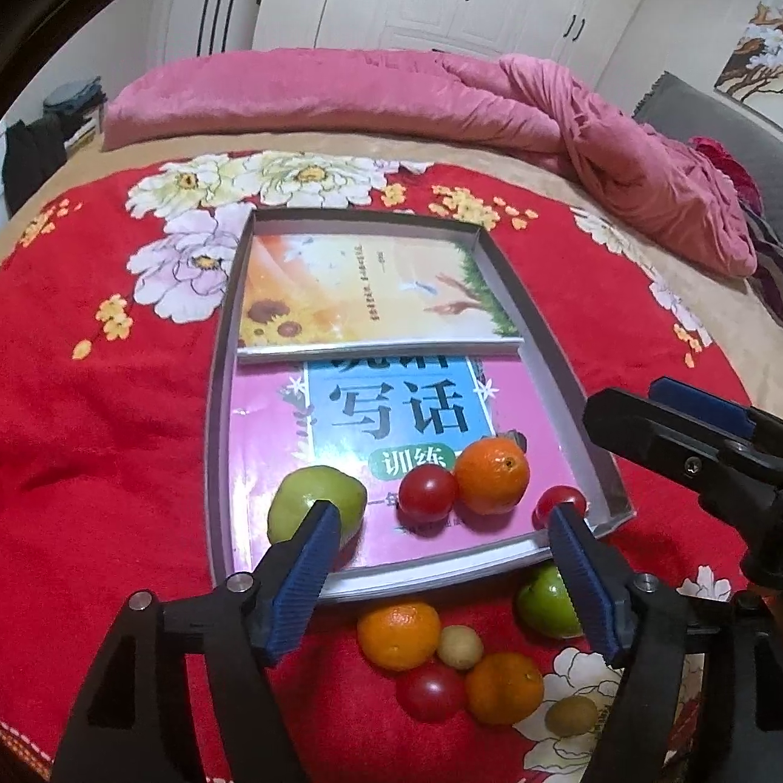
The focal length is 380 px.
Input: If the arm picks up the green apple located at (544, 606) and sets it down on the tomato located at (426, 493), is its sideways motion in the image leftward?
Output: yes
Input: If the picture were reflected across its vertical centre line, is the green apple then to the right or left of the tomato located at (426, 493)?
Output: left
